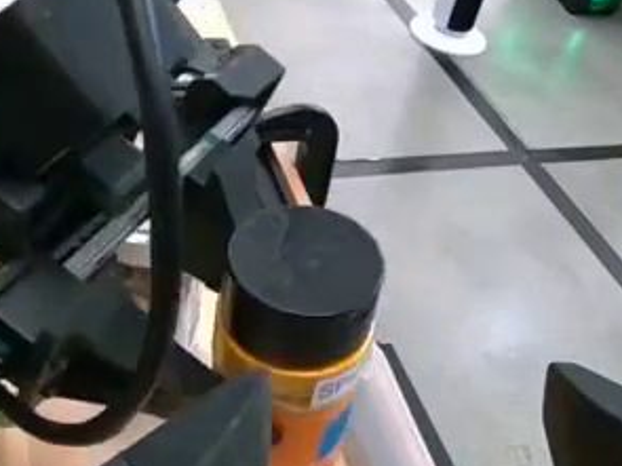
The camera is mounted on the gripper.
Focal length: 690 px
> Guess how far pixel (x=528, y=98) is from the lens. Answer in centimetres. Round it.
Roughly 242 cm
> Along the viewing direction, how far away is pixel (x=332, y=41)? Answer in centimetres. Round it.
Roughly 248 cm
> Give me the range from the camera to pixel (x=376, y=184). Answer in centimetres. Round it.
Roughly 191 cm
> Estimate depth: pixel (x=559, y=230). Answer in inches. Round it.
Roughly 75 in
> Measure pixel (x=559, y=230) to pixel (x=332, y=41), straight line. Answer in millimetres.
Roughly 1088 mm
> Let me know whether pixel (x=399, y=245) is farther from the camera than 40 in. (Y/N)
Y
